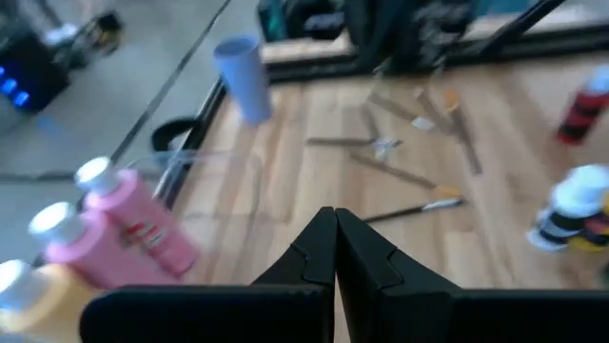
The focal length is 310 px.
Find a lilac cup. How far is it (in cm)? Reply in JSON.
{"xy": [250, 79], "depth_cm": 49.0}
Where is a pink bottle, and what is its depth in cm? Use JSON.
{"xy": [119, 195], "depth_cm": 27.4}
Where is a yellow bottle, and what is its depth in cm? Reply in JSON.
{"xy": [48, 294], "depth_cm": 21.5}
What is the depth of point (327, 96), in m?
0.568
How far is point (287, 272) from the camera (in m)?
0.063
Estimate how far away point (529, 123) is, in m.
0.438
